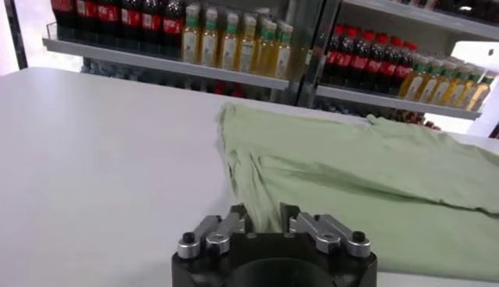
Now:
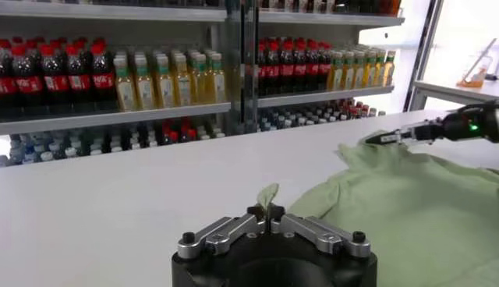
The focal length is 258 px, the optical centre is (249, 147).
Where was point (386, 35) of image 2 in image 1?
[490, 52]
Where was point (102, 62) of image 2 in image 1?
[175, 8]
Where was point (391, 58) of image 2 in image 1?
[488, 80]
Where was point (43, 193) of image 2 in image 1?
[80, 97]
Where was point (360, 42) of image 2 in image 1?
[453, 55]
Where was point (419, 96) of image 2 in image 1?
out of view
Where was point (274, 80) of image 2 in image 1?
[342, 70]
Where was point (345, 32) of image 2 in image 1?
[439, 39]
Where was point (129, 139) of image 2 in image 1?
hidden
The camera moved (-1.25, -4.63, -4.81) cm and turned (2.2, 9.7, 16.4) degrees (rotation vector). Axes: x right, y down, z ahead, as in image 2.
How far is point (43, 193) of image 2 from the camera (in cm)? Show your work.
In image 1: (80, 97)
Lens distortion: small
Corrected for the turn = (80, 97) rotated by (-2.2, -9.7, -16.4) degrees = (3, 164)
Disparity in x = 3 - 43 = -40 px
Pixels from centre = 3 - 249 = -246 px
Depth = (focal length × move right - pixels from centre × move ahead) / disparity = (258 × (-1.25) - (-246) × (-4.81)) / (-40) = (-322.5 - 1183.26) / (-40) = -1505.76 / (-40) = 37.6 cm
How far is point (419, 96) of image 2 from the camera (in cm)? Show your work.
In image 1: out of view, so can't triangulate
Depth ≈ 133.1 cm
